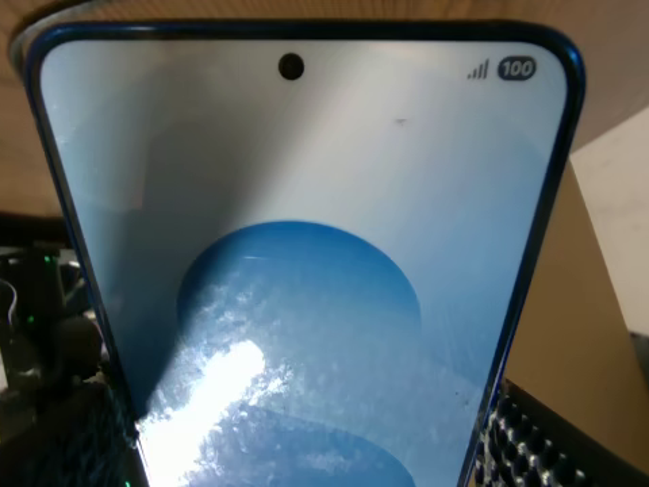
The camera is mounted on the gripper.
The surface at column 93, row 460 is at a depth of 8.0 cm.
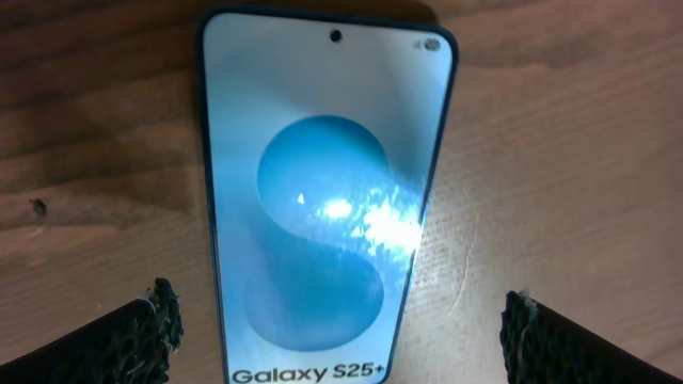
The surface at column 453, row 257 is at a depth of 15.0 cm.
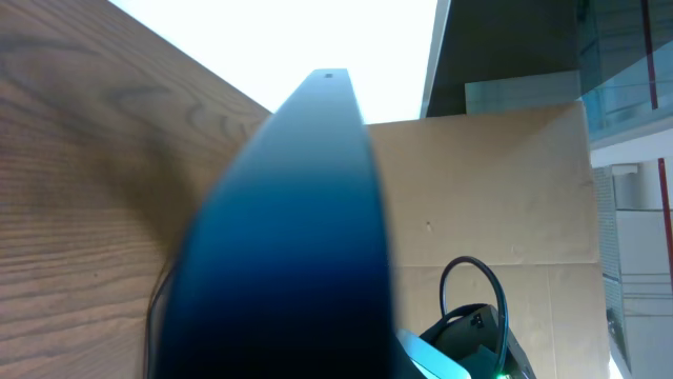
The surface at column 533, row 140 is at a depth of 88.1 cm.
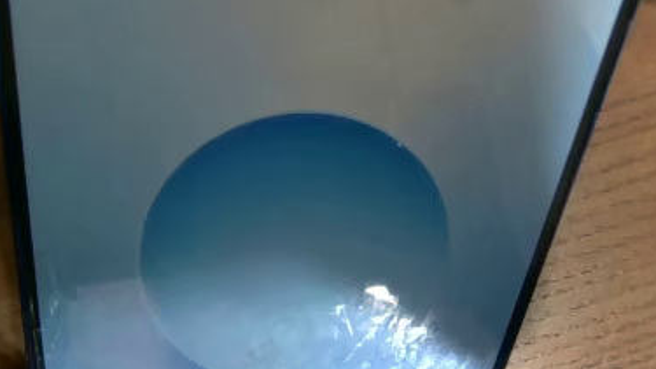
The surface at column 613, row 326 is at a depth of 10.9 cm.
